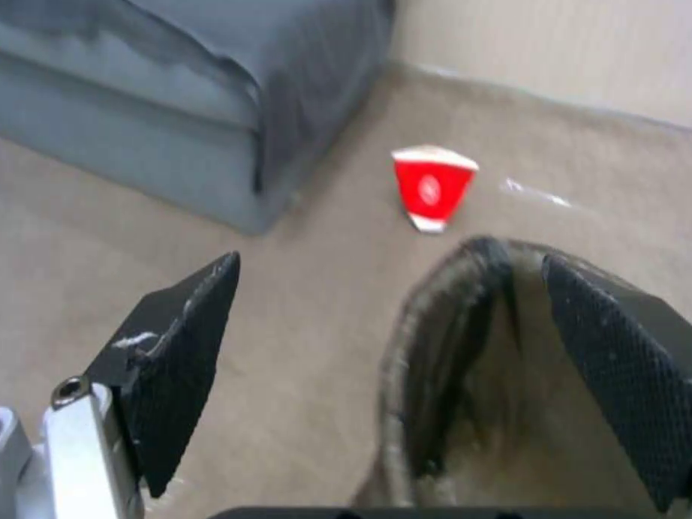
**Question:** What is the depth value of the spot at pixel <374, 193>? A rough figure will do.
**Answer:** 32 in

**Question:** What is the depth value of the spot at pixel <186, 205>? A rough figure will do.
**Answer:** 28 in

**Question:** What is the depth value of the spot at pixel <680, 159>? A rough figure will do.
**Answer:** 37 in

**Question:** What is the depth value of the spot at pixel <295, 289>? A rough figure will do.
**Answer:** 25 in

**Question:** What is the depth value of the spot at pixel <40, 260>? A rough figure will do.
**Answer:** 26 in

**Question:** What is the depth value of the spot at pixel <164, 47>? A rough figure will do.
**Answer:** 21 in

